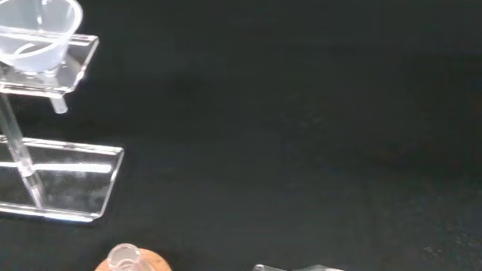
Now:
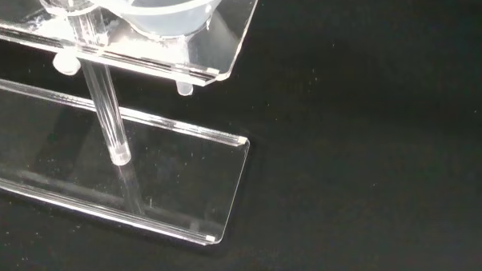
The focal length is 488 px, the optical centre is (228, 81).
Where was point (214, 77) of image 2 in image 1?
[65, 91]
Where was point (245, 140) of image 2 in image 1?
[120, 149]
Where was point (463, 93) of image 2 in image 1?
[275, 102]
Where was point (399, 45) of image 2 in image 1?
[235, 74]
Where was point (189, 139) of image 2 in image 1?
[79, 154]
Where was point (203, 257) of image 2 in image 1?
[89, 229]
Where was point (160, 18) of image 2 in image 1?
[27, 60]
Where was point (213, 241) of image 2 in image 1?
[95, 216]
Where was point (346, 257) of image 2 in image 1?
[188, 214]
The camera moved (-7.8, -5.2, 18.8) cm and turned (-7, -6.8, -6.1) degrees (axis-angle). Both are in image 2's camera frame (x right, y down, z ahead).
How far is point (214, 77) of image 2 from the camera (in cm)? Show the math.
Same point in image 1: (65, 91)
Lens distortion: small
Without the rotation = (65, 91) rotated by (7, 6.8, 6.1) degrees = (129, 18)
Shift in x = 129 - 214 = -85 px
Pixels from centre = 129 - 228 = -99 px
Depth = (focal length * move right - pixels from centre * move ahead) / shift = (488 * (-7.8) - (-99) * 18.8) / (-85) = (-3806.4 - (-1861.2)) / (-85) = -1945.2 / (-85) = 22.9 cm
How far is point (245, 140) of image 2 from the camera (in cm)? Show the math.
Same point in image 1: (120, 149)
Lens distortion: small
Without the rotation = (120, 149) rotated by (7, 6.8, 6.1) degrees = (177, 80)
Shift in x = 177 - 245 = -68 px
Pixels from centre = 177 - 228 = -51 px
Depth = (focal length * move right - pixels from centre * move ahead) / shift = (488 * (-7.8) - (-51) * 18.8) / (-68) = (-3806.4 - (-958.8)) / (-68) = -2847.6 / (-68) = 41.9 cm
